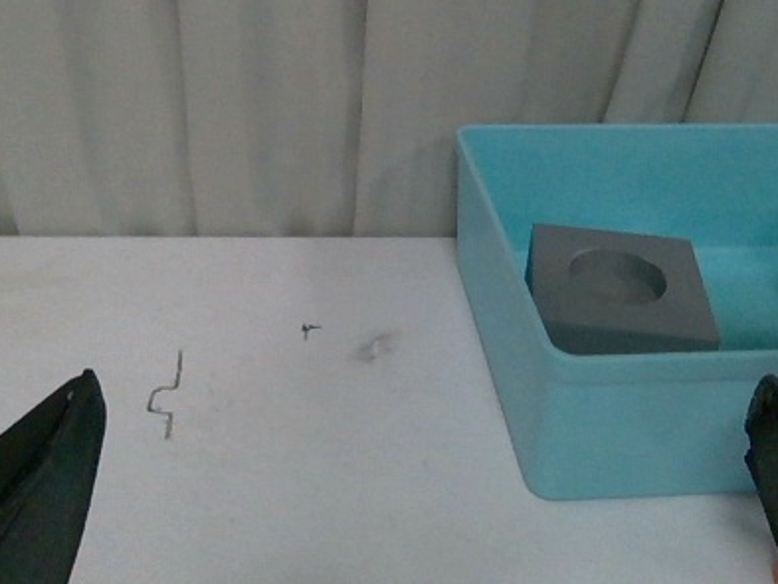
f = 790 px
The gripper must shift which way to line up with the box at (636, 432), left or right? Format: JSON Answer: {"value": "right"}
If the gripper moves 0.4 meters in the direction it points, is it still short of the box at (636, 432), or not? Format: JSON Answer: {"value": false}
